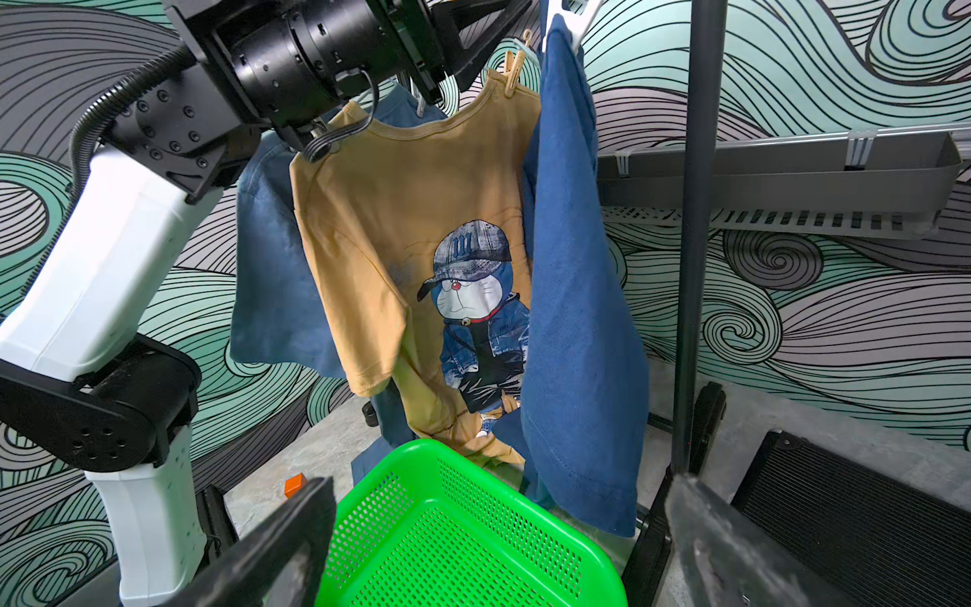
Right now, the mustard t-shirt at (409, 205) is 38.8 centimetres from the gripper tips.
